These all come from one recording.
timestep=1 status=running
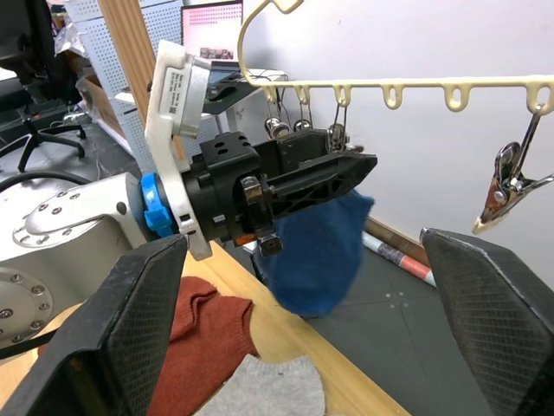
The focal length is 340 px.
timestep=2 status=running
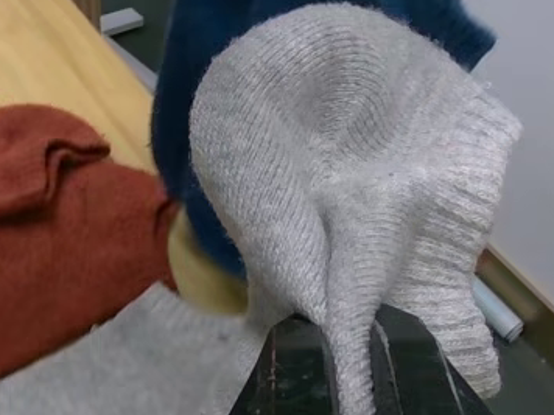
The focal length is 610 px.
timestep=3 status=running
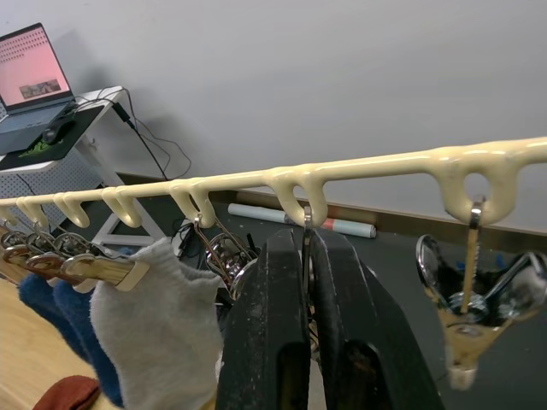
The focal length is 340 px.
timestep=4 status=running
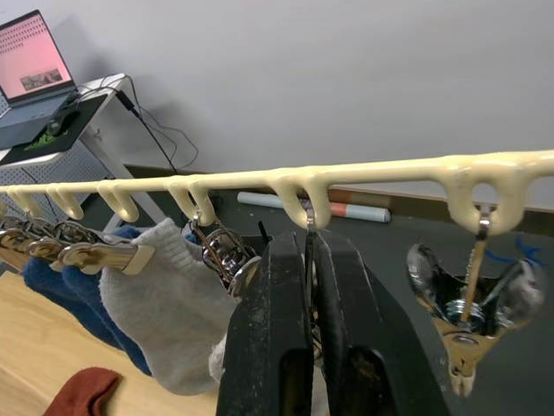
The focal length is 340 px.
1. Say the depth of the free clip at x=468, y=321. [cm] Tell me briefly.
Maybe 9.0 cm.
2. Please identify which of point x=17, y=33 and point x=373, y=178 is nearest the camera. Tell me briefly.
That's point x=373, y=178.
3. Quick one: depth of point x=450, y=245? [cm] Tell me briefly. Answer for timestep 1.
Roughly 9.4 cm.
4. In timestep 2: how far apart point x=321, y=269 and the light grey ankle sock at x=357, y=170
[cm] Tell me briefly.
It's about 2.5 cm.
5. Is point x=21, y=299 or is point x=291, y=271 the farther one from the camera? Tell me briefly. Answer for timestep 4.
Probably point x=21, y=299.
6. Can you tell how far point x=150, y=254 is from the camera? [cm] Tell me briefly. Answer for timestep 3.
It's about 19.1 cm away.
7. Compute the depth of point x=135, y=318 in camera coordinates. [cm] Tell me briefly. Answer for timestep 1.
Estimated at 6.8 cm.
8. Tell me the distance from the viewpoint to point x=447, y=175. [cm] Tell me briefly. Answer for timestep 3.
I'd say 8.1 cm.
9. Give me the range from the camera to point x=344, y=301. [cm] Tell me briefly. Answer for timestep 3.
Maybe 6.5 cm.
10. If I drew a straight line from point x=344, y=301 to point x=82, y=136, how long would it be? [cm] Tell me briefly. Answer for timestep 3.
Approximately 105.4 cm.
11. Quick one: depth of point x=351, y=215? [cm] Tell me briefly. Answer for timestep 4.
It's about 125.8 cm away.
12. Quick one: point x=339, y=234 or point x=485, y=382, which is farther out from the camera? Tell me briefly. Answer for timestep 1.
I'd go with point x=339, y=234.
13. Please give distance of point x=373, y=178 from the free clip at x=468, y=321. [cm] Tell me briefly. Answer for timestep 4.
Best guess: 4.6 cm.
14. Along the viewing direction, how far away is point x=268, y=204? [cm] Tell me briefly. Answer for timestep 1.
19.0 cm.
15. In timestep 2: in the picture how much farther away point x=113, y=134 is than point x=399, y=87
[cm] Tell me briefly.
by 24.0 cm
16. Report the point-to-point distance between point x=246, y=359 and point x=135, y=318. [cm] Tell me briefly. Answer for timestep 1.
Roughly 30.1 cm in a straight line.
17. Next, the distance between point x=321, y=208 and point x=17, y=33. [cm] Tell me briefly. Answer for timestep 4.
143.2 cm
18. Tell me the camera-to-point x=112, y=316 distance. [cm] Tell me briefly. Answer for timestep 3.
19.1 cm.
